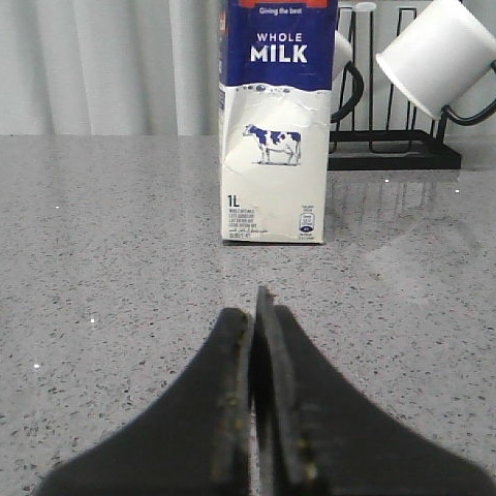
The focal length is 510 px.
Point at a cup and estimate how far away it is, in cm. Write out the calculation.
Pixel: (444, 51)
Opposite edges: (409, 24), (493, 112)
Apparent size = sqrt((493 - 409)^2 + (112 - 24)^2) = 122 px
True size ≈ 11.6 cm
Depth = focal length * true size / apparent size = 510 * 11.6 / 122 = 48.5 cm
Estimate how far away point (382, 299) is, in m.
0.301
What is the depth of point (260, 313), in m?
0.117
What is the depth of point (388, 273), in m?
0.330
